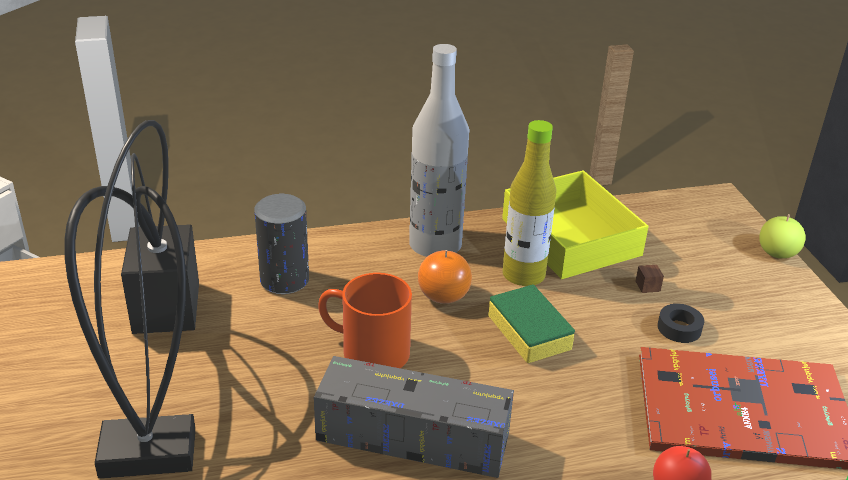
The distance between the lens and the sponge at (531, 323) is one hundred twenty-three centimetres.
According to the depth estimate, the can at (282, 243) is one hundred twenty-six centimetres from the camera.
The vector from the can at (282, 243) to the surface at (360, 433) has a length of thirty centimetres.
